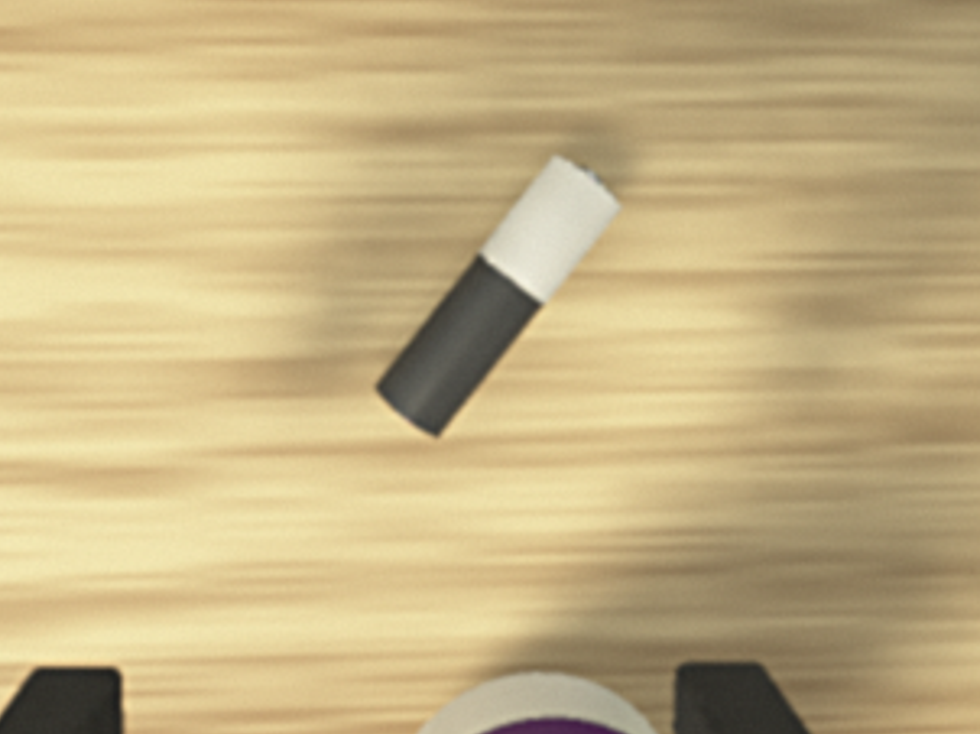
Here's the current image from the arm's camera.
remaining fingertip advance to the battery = 49 mm.
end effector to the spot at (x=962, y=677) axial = 65 mm.
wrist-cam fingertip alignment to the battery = Right 16 mm, up 42 mm.
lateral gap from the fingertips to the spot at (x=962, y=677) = Right 106 mm.
